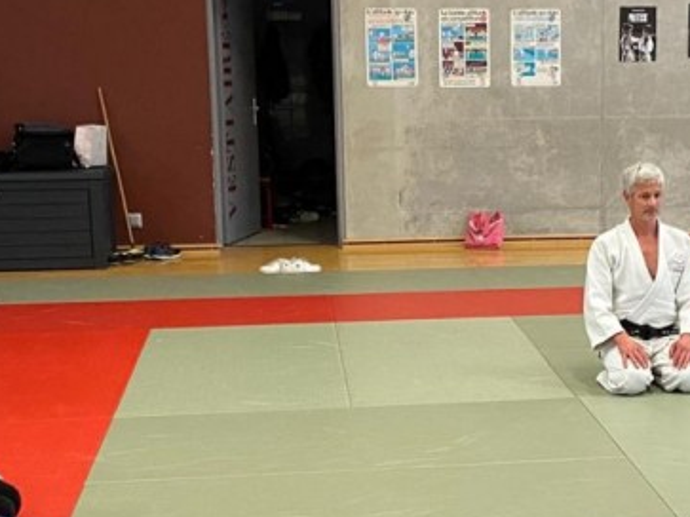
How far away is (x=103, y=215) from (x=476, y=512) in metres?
6.67

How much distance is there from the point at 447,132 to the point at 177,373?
516 cm

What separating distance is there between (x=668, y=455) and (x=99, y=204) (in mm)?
6447

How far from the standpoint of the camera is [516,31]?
475 inches

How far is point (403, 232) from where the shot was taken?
12283 millimetres

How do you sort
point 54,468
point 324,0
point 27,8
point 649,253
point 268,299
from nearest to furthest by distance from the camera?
1. point 54,468
2. point 649,253
3. point 268,299
4. point 27,8
5. point 324,0

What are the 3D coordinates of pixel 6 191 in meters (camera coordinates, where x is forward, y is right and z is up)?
(11.30, -2.52, 0.49)

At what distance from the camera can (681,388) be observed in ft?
22.5

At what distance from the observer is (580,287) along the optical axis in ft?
32.4

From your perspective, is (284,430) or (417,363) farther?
(417,363)

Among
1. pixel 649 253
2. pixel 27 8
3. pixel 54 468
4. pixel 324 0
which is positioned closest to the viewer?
pixel 54 468

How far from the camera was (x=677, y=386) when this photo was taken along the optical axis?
270 inches

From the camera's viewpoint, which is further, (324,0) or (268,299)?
(324,0)

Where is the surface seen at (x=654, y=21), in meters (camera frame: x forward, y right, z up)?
(12.10, 2.59, 1.98)

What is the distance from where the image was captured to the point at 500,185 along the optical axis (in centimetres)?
1224

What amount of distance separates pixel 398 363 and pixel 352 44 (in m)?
4.96

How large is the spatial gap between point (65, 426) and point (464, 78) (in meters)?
6.34

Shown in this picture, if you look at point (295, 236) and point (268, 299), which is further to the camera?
point (295, 236)

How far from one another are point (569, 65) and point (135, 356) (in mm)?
5497

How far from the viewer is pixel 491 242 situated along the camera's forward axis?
11917mm

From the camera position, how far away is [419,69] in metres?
12.1

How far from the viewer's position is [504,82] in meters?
12.1

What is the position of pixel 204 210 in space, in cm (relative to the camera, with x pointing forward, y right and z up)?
(1213, -114, 39)
